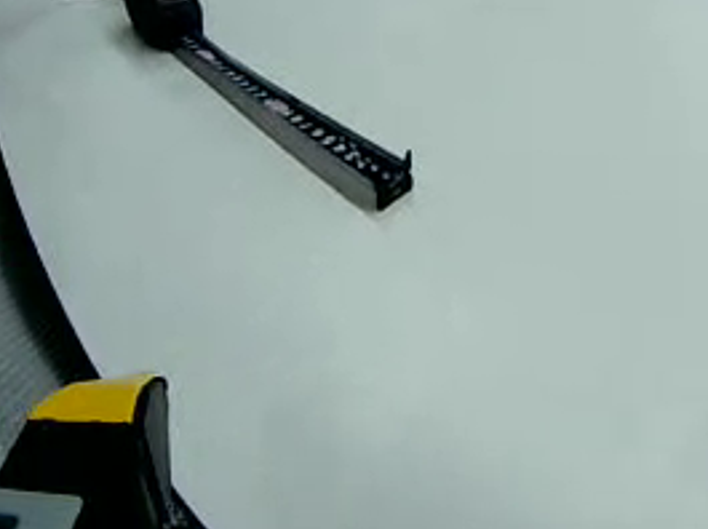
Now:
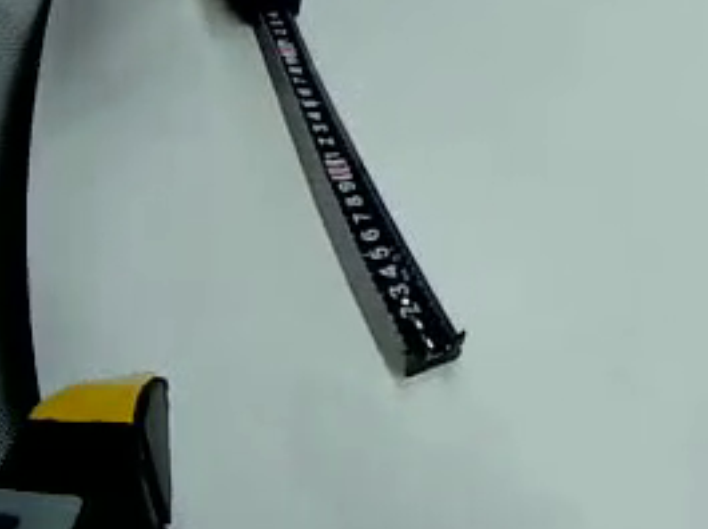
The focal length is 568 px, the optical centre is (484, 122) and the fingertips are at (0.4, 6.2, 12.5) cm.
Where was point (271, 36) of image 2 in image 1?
[190, 53]
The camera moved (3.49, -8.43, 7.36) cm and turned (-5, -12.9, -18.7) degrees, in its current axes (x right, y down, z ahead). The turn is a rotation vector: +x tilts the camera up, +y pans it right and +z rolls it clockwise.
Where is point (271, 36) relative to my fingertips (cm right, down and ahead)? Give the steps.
Match in image 1: (190, 53)
Lens distortion: too large to triangulate
Depth by eye ≈ 32.2 cm
Right of the camera ≈ -12.9 cm
Down from the camera ≈ -5.2 cm
Offset = (right, down, depth) − fingertips = (-12.9, -5.2, 32.2) − (0.4, 6.2, 12.5) = (-13.3, -11.4, 19.7) cm
Would the fingertips close on that exact spot? no
